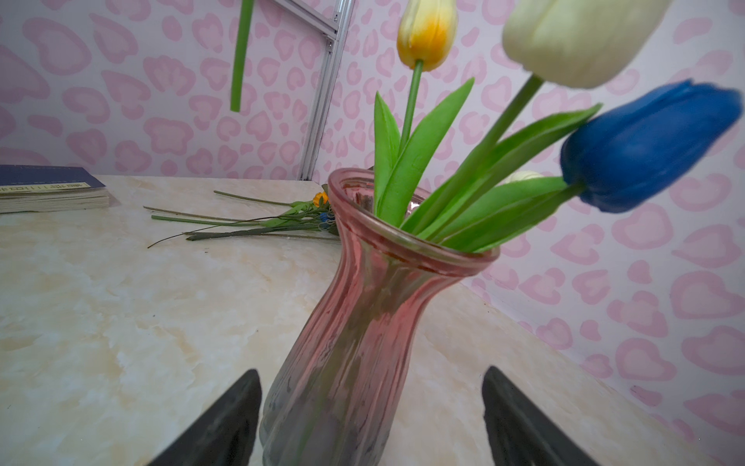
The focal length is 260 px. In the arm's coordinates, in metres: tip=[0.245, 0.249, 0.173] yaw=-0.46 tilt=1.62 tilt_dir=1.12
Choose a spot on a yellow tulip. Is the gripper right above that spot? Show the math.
Yellow tulip: at (572, 41)
Spot straight below the gripper: below the image
Error right in the image ~ 0.017 m
Error up in the image ~ 0.008 m
Image right, in the arm's axes = (cos(yaw), sin(yaw)) = (cos(-0.46), sin(-0.46)) = (0.896, -0.444)
Image up, in the arm's axes = (-sin(yaw), cos(yaw)) = (0.444, 0.896)
Move = error right * image right + error up * image up = 0.017 * (0.896, -0.444) + 0.008 * (0.444, 0.896) = (0.019, 0.000) m
Goal = tip + move = (0.245, 0.249) + (0.019, 0.000) = (0.264, 0.249) m
Length of the move = sqrt(0.019**2 + 0.000**2) = 0.019 m
Lined up (within 0.02 m)? 0.019 < 0.02, so yes
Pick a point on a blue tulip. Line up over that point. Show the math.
Blue tulip: at (634, 149)
Spot straight below the gripper: below the image
Error right in the image ~ 0.058 m
Error up in the image ~ 0.019 m
Image right, in the arm's axes = (cos(yaw), sin(yaw)) = (cos(-0.46), sin(-0.46)) = (0.896, -0.444)
Image up, in the arm's axes = (-sin(yaw), cos(yaw)) = (0.444, 0.896)
Move = error right * image right + error up * image up = 0.058 * (0.896, -0.444) + 0.019 * (0.444, 0.896) = (0.060, -0.009) m
Goal = tip + move = (0.245, 0.249) + (0.060, -0.009) = (0.305, 0.240) m
Length of the move = sqrt(0.060**2 + (-0.009)**2) = 0.061 m
Lined up to begin with (within 0.02 m)? 0.061 >= 0.02, so no
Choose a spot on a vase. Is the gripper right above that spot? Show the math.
Vase: at (335, 392)
Spot straight below the gripper: below the image
Error right in the image ~ 0.000 m
Error up in the image ~ 0.042 m
Image right, in the arm's axes = (cos(yaw), sin(yaw)) = (cos(-0.46), sin(-0.46)) = (0.896, -0.444)
Image up, in the arm's axes = (-sin(yaw), cos(yaw)) = (0.444, 0.896)
Move = error right * image right + error up * image up = 0.000 * (0.896, -0.444) + 0.042 * (0.444, 0.896) = (0.019, 0.038) m
Goal = tip + move = (0.245, 0.249) + (0.019, 0.038) = (0.264, 0.287) m
Length of the move = sqrt(0.019**2 + 0.038**2) = 0.042 m
Lined up (within 0.02 m)? 0.042 >= 0.02, so no
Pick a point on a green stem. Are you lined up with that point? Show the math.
Green stem: at (420, 63)
Spot straight below the gripper: below the image
Error right in the image ~ -0.004 m
Error up in the image ~ 0.112 m
Image right, in the arm's axes = (cos(yaw), sin(yaw)) = (cos(-0.46), sin(-0.46)) = (0.896, -0.444)
Image up, in the arm's axes = (-sin(yaw), cos(yaw)) = (0.444, 0.896)
Move = error right * image right + error up * image up = -0.004 * (0.896, -0.444) + 0.112 * (0.444, 0.896) = (0.046, 0.102) m
Goal = tip + move = (0.245, 0.249) + (0.046, 0.102) = (0.291, 0.351) m
Length of the move = sqrt(0.046**2 + 0.102**2) = 0.112 m
Lined up (within 0.02 m)? 0.112 >= 0.02, so no
